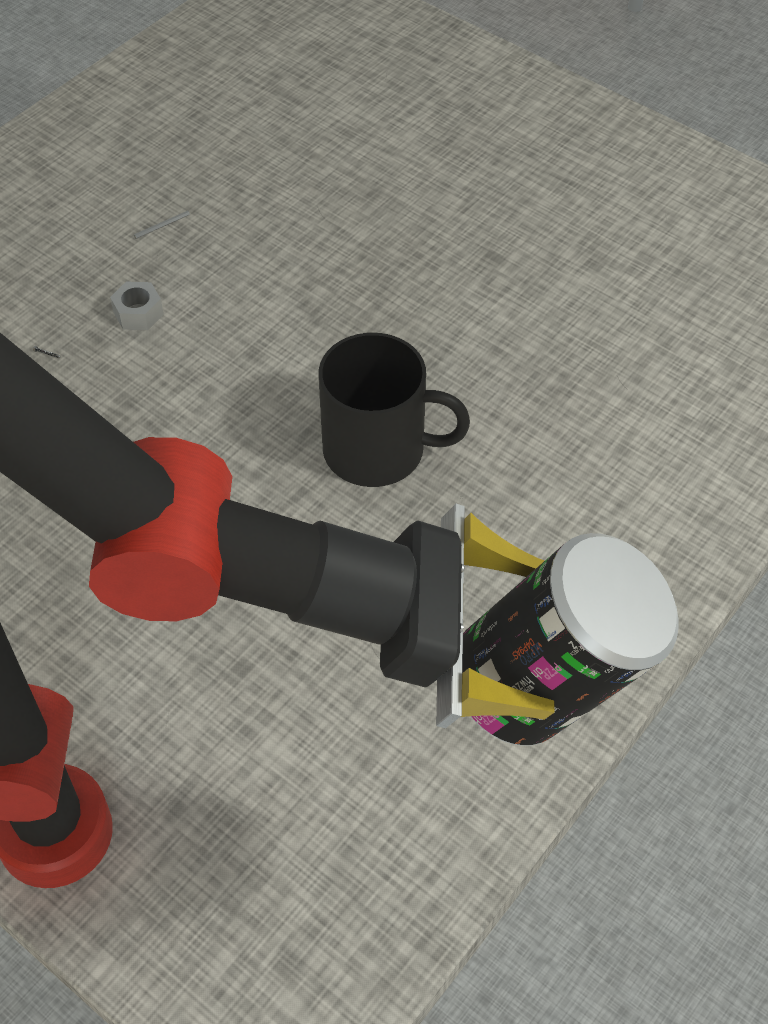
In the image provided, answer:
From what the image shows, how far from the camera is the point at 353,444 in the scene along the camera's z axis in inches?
42.66

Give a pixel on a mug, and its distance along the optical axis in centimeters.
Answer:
(376, 387), 114.6 centimeters

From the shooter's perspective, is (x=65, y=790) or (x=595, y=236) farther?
(x=595, y=236)

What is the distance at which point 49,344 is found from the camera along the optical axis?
1.214 m

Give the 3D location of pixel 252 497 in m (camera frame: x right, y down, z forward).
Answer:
(-0.105, -0.012, 1.118)

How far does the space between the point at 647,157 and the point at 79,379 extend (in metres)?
0.589

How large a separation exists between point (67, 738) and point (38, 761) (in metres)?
0.034

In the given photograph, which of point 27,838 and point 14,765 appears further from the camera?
point 27,838

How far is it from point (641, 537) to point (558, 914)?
0.783 m

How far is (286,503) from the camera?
1.114 metres

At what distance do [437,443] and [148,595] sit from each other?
1.684 feet

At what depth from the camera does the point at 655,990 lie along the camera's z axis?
1664mm

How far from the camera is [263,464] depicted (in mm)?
1137

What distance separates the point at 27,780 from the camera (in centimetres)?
81.2

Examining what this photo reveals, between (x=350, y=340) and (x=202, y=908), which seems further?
(x=350, y=340)

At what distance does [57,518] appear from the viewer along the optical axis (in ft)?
3.628

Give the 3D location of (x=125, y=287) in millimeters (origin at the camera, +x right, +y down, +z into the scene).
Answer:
(-227, -197, 1226)

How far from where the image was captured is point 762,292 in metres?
1.251
